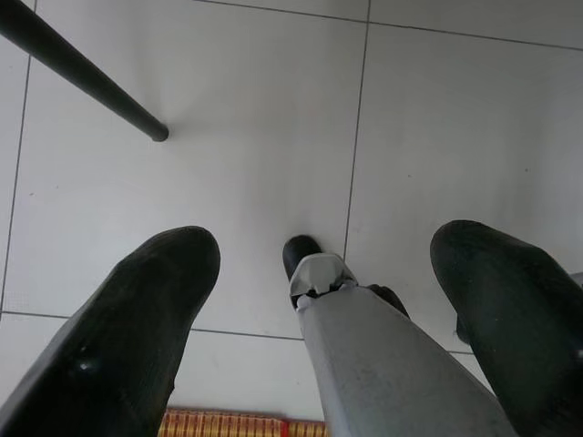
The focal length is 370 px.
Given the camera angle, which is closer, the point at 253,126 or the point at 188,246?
the point at 188,246

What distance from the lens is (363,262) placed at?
0.647 meters

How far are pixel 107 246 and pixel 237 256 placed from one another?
21.8 cm

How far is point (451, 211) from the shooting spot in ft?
2.145

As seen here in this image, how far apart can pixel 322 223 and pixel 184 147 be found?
265 millimetres

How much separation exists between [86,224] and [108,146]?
0.137 m

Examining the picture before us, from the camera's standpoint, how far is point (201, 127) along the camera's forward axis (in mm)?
622

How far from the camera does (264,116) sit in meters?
0.629

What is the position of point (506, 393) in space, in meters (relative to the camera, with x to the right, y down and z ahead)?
(0.043, 0.036, 0.076)

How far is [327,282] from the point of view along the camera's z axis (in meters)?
0.316

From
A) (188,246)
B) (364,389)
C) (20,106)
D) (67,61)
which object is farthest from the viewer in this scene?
(20,106)

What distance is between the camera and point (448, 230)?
9.6 cm

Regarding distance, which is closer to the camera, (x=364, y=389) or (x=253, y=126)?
(x=364, y=389)

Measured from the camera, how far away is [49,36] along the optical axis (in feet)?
0.931

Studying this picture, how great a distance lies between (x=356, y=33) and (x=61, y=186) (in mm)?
564

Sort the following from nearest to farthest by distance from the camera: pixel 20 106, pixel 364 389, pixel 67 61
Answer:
pixel 364 389
pixel 67 61
pixel 20 106

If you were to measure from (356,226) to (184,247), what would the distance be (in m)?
0.573

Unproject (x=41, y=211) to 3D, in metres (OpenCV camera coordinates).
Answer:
(-0.427, -0.013, 0.617)

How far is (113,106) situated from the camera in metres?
0.417

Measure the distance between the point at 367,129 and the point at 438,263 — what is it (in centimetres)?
57.3

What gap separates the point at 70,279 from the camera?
62.2cm

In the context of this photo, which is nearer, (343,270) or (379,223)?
(343,270)

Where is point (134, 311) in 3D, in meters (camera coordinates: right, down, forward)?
(-0.028, 0.016, 0.063)
